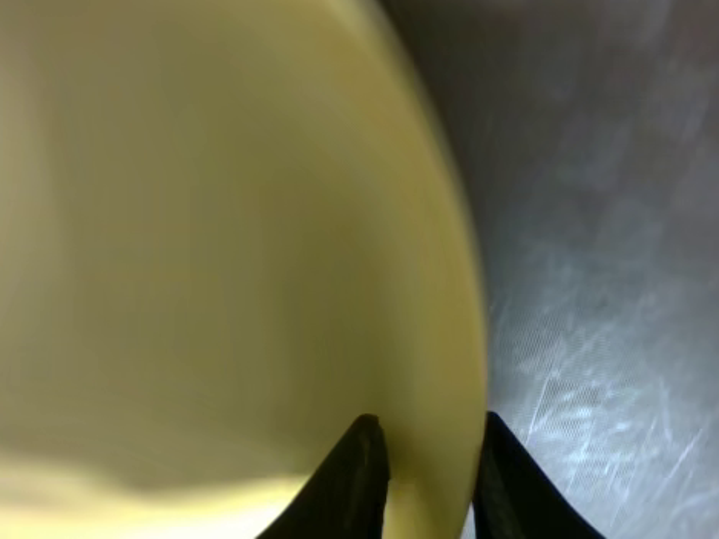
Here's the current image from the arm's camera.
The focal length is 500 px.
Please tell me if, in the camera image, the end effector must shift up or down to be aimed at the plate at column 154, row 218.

Up.

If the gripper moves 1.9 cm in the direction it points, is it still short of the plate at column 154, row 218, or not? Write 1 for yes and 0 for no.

0

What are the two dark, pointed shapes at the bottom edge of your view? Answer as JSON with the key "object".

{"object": "the tips of your gripper's fingers"}

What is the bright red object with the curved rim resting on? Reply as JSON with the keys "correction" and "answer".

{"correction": "The object with the curved rim is yellowish, not bright red.", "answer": "a grey, scratched surface"}

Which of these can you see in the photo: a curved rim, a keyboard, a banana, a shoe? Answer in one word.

Rim

